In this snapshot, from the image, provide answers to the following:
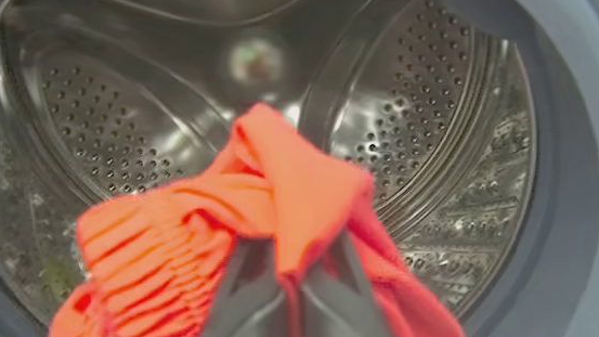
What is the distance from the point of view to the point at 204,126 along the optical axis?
0.590 m

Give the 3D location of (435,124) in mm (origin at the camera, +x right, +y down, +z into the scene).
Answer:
(158, -51, 615)

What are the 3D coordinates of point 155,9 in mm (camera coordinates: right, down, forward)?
(-143, -159, 536)

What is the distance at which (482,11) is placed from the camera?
220mm

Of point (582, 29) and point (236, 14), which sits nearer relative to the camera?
point (582, 29)

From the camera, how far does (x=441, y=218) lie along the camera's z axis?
0.590m

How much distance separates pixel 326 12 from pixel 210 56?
0.422ft

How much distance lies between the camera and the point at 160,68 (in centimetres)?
56.3

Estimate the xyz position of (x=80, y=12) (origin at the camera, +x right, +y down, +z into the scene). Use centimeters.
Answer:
(-22.1, -15.8, 54.4)

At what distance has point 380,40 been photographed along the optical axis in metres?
0.568

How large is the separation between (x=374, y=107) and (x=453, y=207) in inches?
5.54

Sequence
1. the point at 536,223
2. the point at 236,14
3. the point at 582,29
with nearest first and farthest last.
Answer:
the point at 582,29
the point at 536,223
the point at 236,14

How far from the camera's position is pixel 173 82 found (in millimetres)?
570

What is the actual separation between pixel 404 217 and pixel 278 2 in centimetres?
28.6

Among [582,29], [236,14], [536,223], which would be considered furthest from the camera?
[236,14]

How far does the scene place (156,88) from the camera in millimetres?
574

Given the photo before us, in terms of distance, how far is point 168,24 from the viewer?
0.544 meters

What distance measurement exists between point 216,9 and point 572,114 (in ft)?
1.323

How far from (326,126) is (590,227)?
15.65 inches

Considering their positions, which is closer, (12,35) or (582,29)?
(582,29)

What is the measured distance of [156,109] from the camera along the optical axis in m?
0.587

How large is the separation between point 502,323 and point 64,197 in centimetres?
48.3

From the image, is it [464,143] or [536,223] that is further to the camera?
[464,143]
